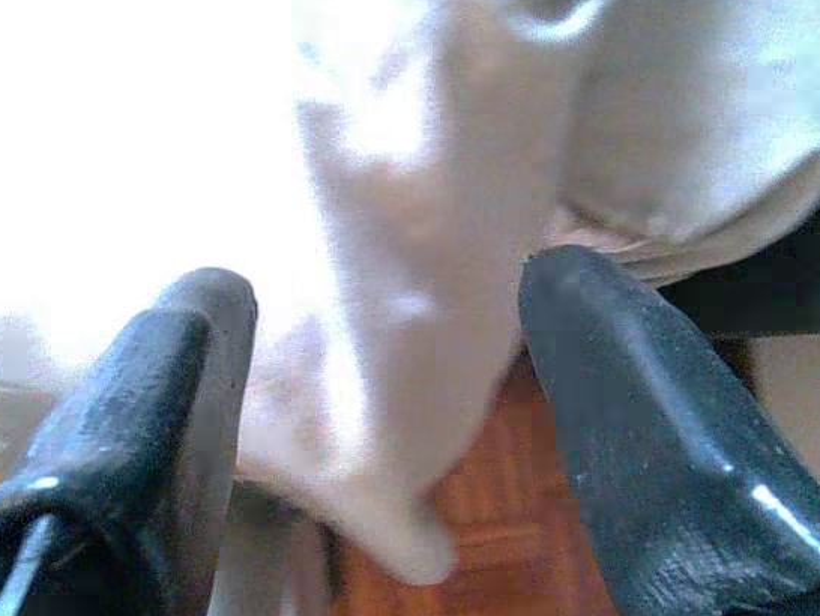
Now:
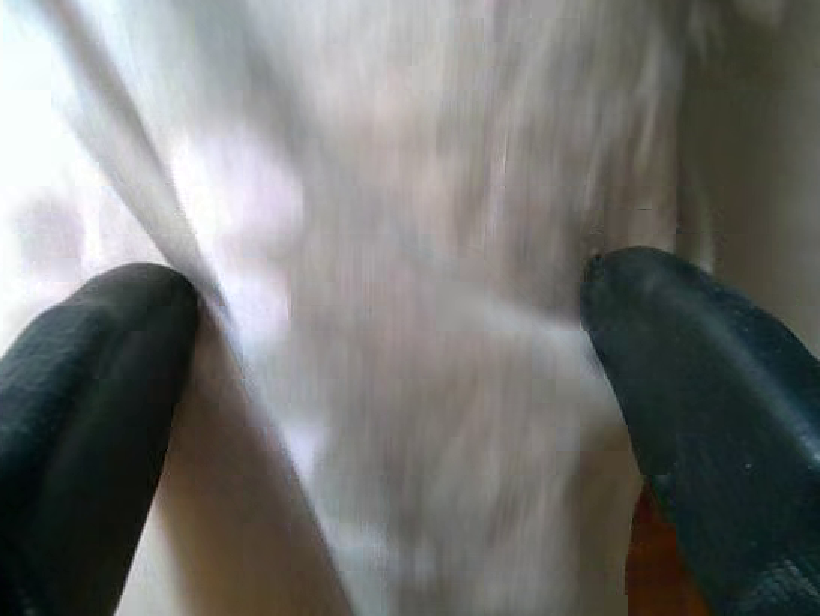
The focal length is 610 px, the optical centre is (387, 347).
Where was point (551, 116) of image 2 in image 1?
out of view
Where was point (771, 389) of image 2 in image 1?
on the gripper
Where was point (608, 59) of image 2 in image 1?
out of view
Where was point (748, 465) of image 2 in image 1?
on the gripper
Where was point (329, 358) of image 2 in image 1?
out of view
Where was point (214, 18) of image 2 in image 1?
out of view
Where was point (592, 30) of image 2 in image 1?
out of view
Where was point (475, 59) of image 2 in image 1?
out of view
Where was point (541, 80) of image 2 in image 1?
out of view
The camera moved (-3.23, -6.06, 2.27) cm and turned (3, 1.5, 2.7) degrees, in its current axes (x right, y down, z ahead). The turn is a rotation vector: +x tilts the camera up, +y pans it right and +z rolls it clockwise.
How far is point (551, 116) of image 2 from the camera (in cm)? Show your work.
Match in image 1: out of view, so can't triangulate
Estimated depth ≈ 9.5 cm
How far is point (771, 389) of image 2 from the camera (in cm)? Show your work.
Match in image 1: it moves with the camera, so can't triangulate
Estimated depth ≈ 6.1 cm
